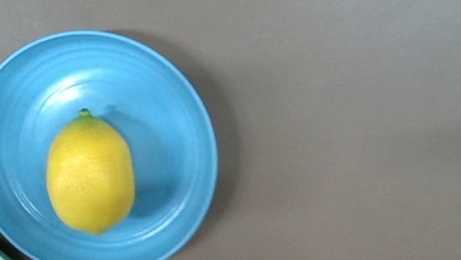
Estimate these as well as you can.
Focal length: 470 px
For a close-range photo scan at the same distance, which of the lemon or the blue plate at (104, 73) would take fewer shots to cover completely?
The lemon

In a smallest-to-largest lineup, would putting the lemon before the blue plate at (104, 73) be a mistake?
No

